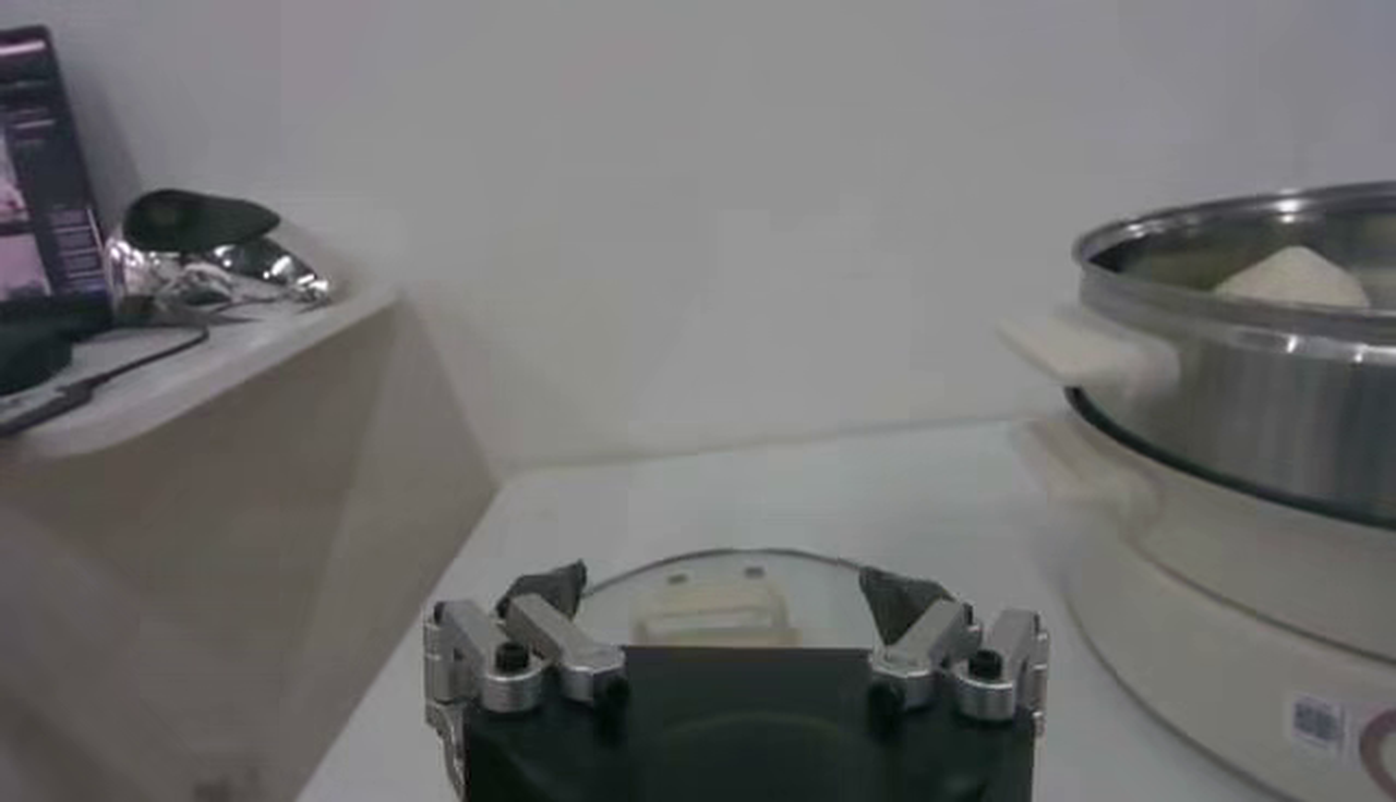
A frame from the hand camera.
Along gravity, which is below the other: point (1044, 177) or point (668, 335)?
point (668, 335)
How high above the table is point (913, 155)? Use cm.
25
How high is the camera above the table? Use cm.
32
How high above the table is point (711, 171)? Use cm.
26
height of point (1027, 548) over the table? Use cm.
0
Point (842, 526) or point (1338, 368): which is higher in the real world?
point (1338, 368)
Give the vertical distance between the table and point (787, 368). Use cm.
7
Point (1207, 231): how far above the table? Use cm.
20
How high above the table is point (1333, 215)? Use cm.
20
